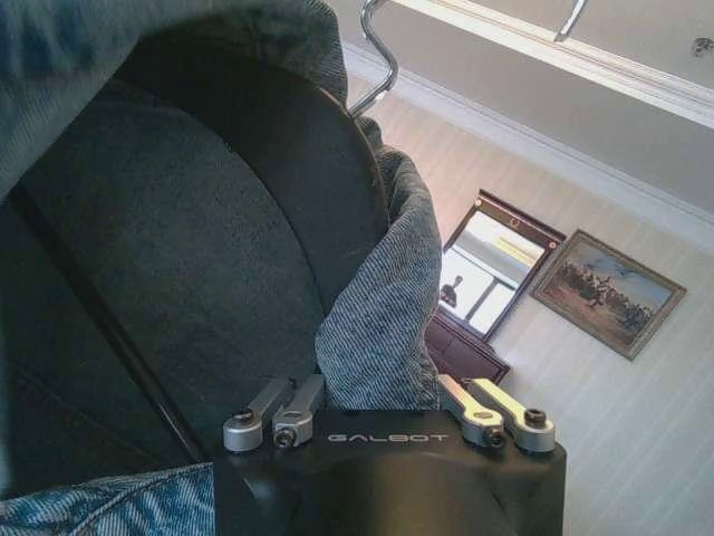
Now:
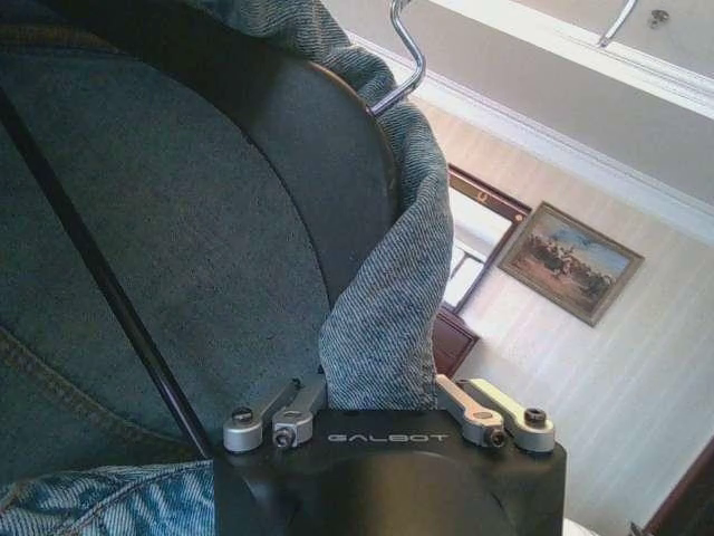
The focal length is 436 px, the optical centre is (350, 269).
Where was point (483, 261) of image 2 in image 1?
[514, 288]
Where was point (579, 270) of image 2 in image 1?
[616, 301]
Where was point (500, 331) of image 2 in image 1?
[532, 361]
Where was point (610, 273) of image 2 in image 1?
[650, 304]
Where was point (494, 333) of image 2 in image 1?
[526, 363]
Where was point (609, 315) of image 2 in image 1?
[649, 349]
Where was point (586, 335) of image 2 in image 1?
[624, 369]
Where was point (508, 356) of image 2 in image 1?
[539, 388]
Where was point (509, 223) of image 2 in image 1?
[542, 251]
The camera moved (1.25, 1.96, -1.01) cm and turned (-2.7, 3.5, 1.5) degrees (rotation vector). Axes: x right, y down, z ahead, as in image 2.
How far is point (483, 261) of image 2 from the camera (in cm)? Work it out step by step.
Same point in image 1: (514, 288)
Lens distortion: small
Corrected for the turn = (514, 288) rotated by (2.7, -3.5, -1.5) degrees = (484, 263)
Disparity in y = 263 - 261 = 2 px, too small to triangulate
Depth by eye: about 337.9 cm
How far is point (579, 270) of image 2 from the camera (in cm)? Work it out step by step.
Same point in image 1: (616, 301)
Lens distortion: small
Corrected for the turn = (616, 301) rotated by (2.7, -3.5, -1.5) degrees = (581, 273)
Disparity in y = 273 - 270 = 3 px, too small to triangulate
Depth by eye: about 316.8 cm
